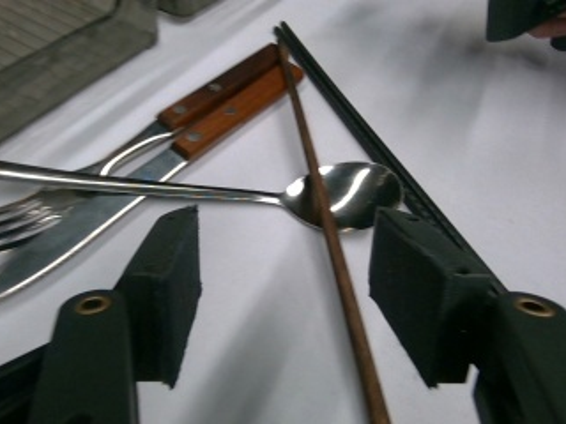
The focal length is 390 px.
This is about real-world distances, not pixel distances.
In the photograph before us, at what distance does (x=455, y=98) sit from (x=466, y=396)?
184 mm

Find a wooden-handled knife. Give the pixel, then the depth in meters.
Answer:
[80,230], 0.146 meters

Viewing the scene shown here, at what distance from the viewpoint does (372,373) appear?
0.446 ft

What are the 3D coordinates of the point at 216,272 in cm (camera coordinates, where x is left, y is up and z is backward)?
(2.6, -2.4, -15.0)

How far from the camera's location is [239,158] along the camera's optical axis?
188 mm

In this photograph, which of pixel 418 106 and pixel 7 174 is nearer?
pixel 7 174

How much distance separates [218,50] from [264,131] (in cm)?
7.7

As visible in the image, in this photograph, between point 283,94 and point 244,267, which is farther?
point 283,94

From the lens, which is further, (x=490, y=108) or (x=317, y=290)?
(x=490, y=108)

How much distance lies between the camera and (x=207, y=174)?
17.8cm

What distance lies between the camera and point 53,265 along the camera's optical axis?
0.137 meters

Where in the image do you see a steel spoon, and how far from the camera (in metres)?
(351, 188), 0.171 metres

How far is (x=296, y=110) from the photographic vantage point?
0.690ft

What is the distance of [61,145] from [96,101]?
3.5 centimetres

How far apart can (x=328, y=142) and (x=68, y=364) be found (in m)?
0.176

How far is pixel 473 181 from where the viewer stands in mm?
210

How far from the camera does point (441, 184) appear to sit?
8.01 inches

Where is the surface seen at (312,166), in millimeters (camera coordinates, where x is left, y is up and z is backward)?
(-13, 21, -181)

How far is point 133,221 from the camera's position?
0.155m

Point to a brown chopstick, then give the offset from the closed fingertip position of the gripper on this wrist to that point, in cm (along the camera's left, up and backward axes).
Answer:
[329, 239], offset (-1.9, -0.4, -4.8)
